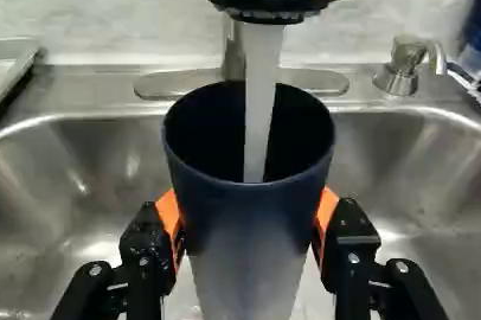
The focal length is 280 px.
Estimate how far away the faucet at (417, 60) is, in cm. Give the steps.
Physical span ≈ 7.4 cm
Edges: (400, 95), (428, 39)
Apparent span = √((428 - 400)² + (95 - 39)²) = 63 px
Distance from the camera = focal length · physical span / apparent span = 280 · 7.4 / 63 = 32.9 cm
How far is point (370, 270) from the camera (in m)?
0.121
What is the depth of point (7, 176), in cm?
28.4
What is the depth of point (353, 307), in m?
0.103
